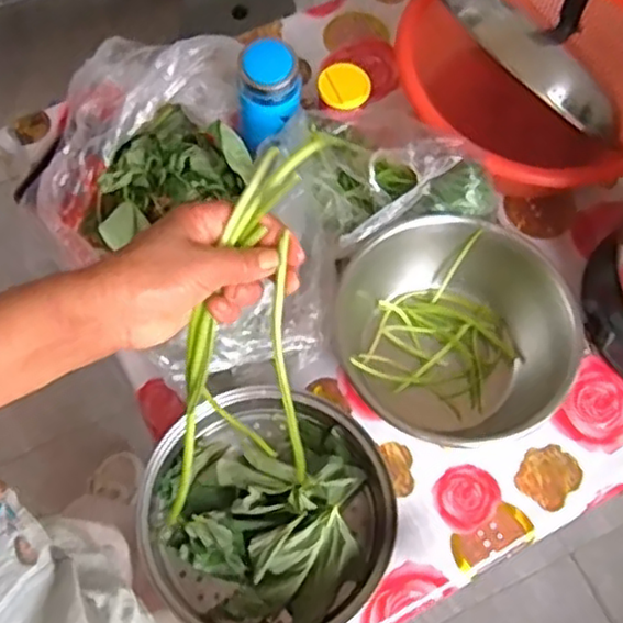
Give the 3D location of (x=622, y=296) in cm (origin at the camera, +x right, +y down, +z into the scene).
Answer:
(38.0, -1.9, 92.4)

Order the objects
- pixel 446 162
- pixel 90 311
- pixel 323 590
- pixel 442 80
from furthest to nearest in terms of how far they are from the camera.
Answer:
1. pixel 442 80
2. pixel 446 162
3. pixel 323 590
4. pixel 90 311

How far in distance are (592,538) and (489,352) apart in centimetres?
61.4

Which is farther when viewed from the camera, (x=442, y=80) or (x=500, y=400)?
(x=442, y=80)

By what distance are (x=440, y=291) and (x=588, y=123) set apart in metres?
0.271

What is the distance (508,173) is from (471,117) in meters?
0.274

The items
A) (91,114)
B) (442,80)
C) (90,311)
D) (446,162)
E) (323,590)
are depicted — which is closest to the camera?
(90,311)

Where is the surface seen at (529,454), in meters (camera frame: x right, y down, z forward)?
(0.262, 0.172, 0.904)

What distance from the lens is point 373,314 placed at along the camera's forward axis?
96.9cm

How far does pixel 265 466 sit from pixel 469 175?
1.368 ft

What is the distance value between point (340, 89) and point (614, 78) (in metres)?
0.495

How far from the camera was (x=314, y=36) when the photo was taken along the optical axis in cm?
116.3

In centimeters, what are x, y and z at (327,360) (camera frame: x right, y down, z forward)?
(2.0, 6.1, 92.7)

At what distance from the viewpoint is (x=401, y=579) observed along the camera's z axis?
83.9 cm

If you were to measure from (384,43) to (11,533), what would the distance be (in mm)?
997

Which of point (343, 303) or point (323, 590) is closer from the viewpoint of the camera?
point (323, 590)

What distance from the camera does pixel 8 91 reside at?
181.4 centimetres

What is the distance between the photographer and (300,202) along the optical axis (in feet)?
2.923

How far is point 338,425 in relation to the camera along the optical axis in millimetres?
887

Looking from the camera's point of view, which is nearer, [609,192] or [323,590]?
[323,590]

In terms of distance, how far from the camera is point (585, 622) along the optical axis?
53.22 inches

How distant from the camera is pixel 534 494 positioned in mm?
884

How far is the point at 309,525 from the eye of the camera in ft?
2.647
